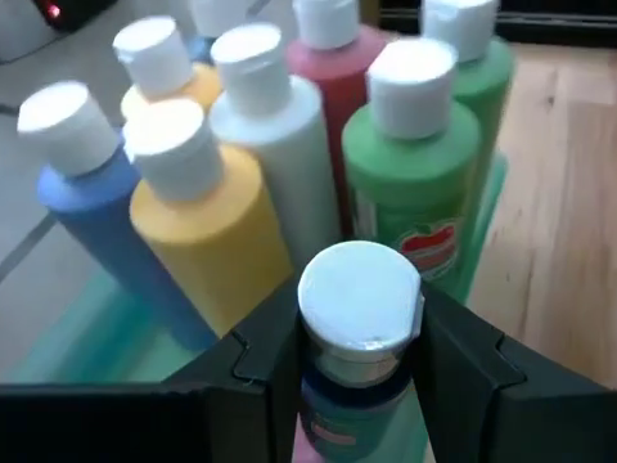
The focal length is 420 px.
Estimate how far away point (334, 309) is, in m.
0.085
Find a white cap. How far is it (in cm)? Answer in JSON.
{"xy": [62, 120], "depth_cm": 14.0}
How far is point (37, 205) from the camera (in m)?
1.711
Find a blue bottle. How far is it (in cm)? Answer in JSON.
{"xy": [88, 181], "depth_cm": 15.5}
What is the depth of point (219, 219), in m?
0.138
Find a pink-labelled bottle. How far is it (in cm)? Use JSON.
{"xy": [336, 49], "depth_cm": 18.4}
